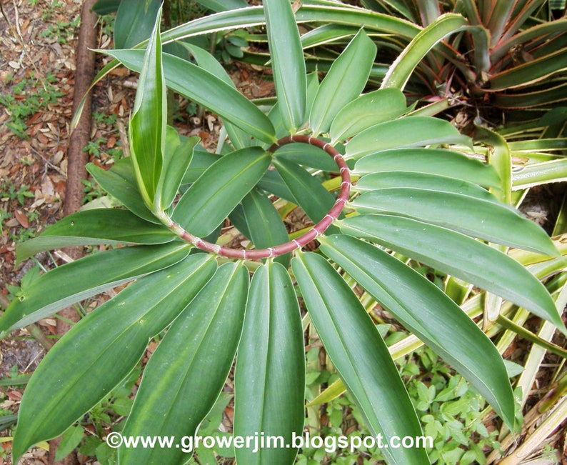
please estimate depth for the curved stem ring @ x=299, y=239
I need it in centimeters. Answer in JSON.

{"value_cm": 64.4}

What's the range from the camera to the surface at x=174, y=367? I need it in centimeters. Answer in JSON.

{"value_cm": 59.5}

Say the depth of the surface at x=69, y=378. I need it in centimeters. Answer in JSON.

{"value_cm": 58.2}

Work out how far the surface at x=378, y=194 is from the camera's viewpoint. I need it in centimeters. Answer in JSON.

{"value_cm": 67.5}

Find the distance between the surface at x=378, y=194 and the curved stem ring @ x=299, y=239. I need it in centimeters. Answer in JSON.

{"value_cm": 10.2}

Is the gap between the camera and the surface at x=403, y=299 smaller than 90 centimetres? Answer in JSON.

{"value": true}

